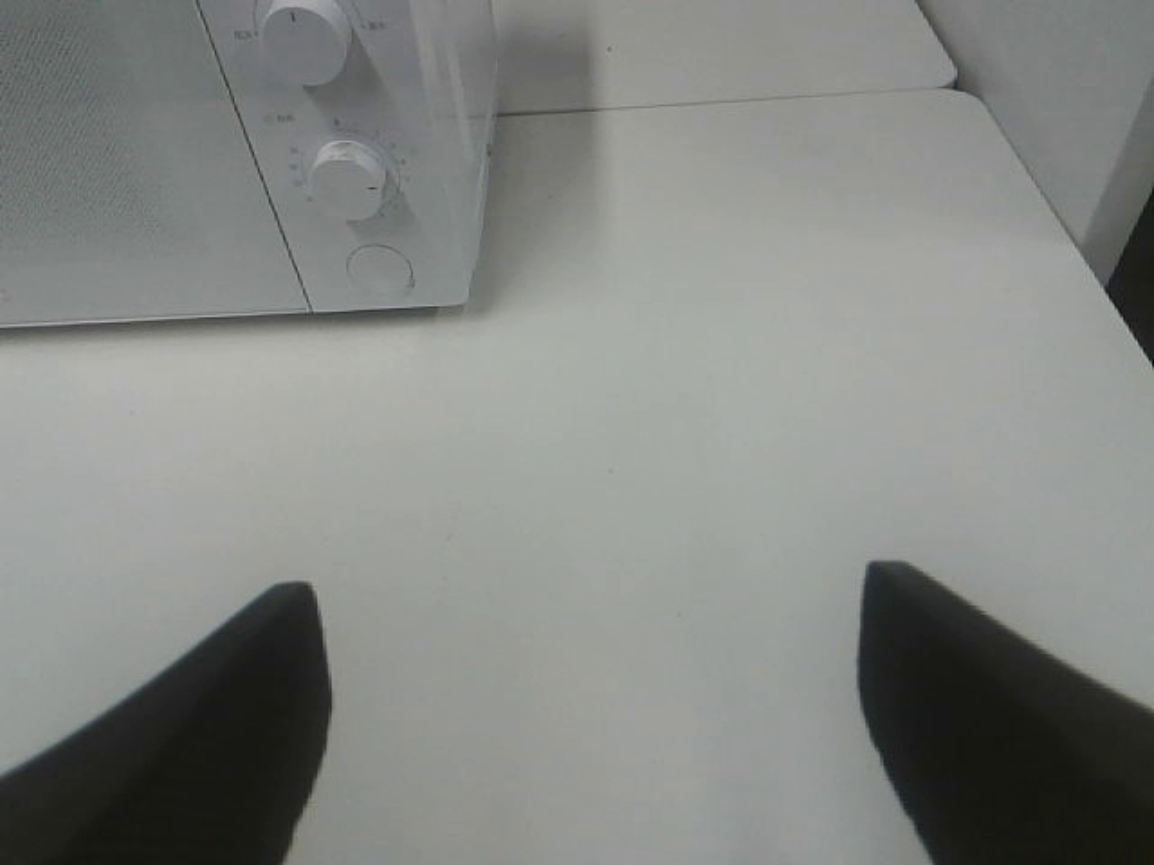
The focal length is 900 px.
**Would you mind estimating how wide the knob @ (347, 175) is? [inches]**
1.5

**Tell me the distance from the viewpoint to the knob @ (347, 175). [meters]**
0.441

